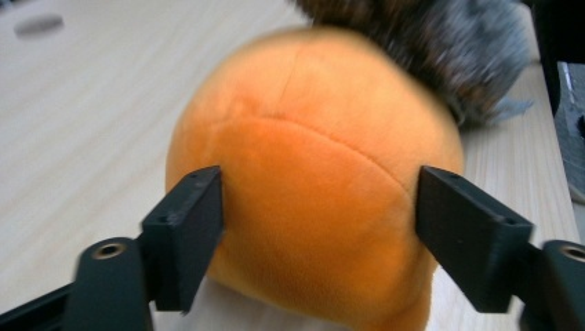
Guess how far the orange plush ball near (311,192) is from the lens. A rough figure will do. Around 0.08 meters
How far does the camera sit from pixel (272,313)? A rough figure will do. Around 0.14 meters
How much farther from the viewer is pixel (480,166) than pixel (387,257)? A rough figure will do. Around 0.11 meters
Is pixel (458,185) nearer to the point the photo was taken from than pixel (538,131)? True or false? True
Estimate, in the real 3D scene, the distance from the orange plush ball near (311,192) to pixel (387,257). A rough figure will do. Around 0.03 meters
